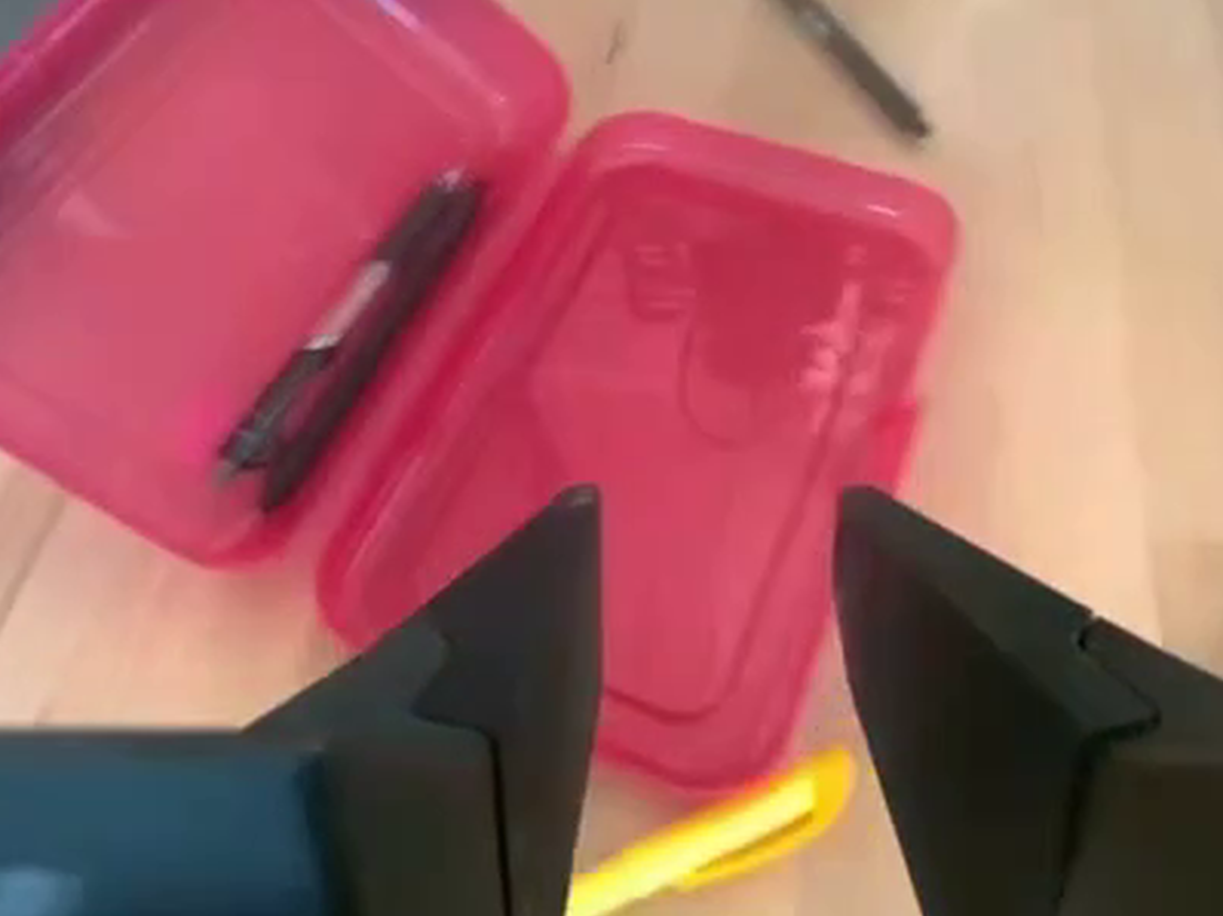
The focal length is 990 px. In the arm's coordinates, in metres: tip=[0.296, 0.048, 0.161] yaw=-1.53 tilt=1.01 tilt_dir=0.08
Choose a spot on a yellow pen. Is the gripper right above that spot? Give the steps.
Yellow pen: pixel (777, 819)
Spot straight below the gripper: (705, 874)
Gap right in the image ≈ 0.018 m
Gap up in the image ≈ 0.012 m
Image right, in the arm's axes = (cos(yaw), sin(yaw)) = (cos(-1.53), sin(-1.53)) = (0.041, -0.999)
Image up, in the arm's axes = (-sin(yaw), cos(yaw)) = (0.999, 0.041)
Move = gap right × image right + gap up × image up = 0.018 × (0.041, -0.999) + 0.012 × (0.999, 0.041) = (0.013, -0.017) m
Goal = tip + move = (0.296, 0.048) + (0.013, -0.017) = (0.309, 0.031) m
Distance to move = √(0.013² + (-0.017)²) = 0.021 m
Lined up (within 0.02 m)? 0.021 ≥ 0.02, so no
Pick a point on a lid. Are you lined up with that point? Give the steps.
Lid: pixel (81, 268)
Spot straight below the gripper: (705, 874)
Gap right in the image ≈ -0.173 m
Gap up in the image ≈ 0.151 m
Image right, in the arm's axes = (cos(yaw), sin(yaw)) = (cos(-1.53), sin(-1.53)) = (0.041, -0.999)
Image up, in the arm's axes = (-sin(yaw), cos(yaw)) = (0.999, 0.041)
Move = gap right × image right + gap up × image up = -0.173 × (0.041, -0.999) + 0.151 × (0.999, 0.041) = (0.144, 0.179) m
Goal = tip + move = (0.296, 0.048) + (0.144, 0.179) = (0.440, 0.227) m
Distance to move = √(0.144² + 0.179²) = 0.230 m
Lined up (within 0.02 m)? 0.230 ≥ 0.02, so no
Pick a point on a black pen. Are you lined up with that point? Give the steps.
Black pen: pixel (421, 261)
Spot straight below the gripper: (705, 874)
Gap right in the image ≈ -0.087 m
Gap up in the image ≈ 0.191 m
Image right, in the arm's axes = (cos(yaw), sin(yaw)) = (cos(-1.53), sin(-1.53)) = (0.041, -0.999)
Image up, in the arm's axes = (-sin(yaw), cos(yaw)) = (0.999, 0.041)
Move = gap right × image right + gap up × image up = -0.087 × (0.041, -0.999) + 0.191 × (0.999, 0.041) = (0.187, 0.095) m
Goal = tip + move = (0.296, 0.048) + (0.187, 0.095) = (0.483, 0.143) m
Distance to move = √(0.187² + 0.095²) = 0.210 m
Lined up (within 0.02 m)? 0.210 ≥ 0.02, so no
